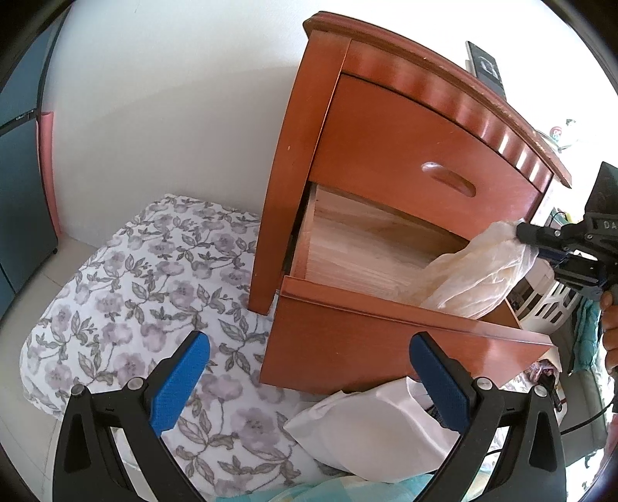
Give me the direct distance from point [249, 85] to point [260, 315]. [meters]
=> 0.598
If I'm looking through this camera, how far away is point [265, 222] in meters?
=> 0.331
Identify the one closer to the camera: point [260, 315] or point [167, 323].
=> point [167, 323]
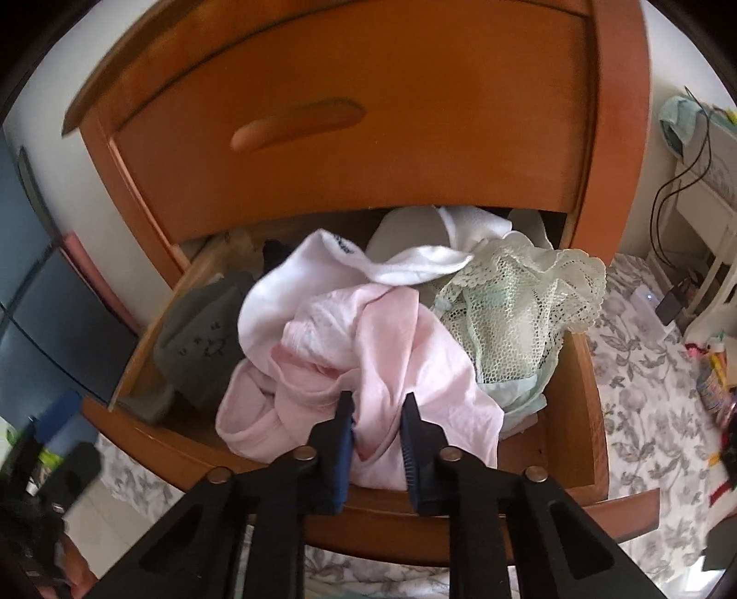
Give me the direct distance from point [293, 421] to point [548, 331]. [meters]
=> 0.147
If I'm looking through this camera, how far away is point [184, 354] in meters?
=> 0.165
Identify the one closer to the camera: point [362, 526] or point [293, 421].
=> point [362, 526]
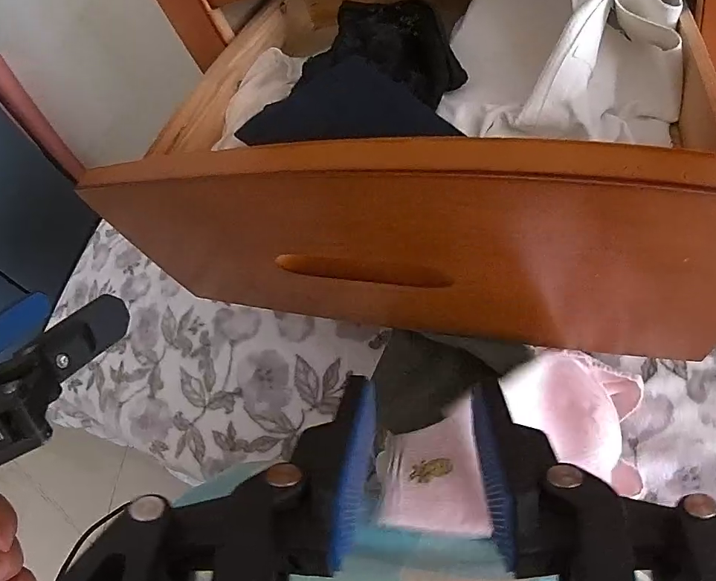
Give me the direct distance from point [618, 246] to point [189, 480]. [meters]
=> 0.456
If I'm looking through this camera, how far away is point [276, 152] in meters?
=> 0.183
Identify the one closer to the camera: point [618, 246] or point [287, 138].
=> point [618, 246]
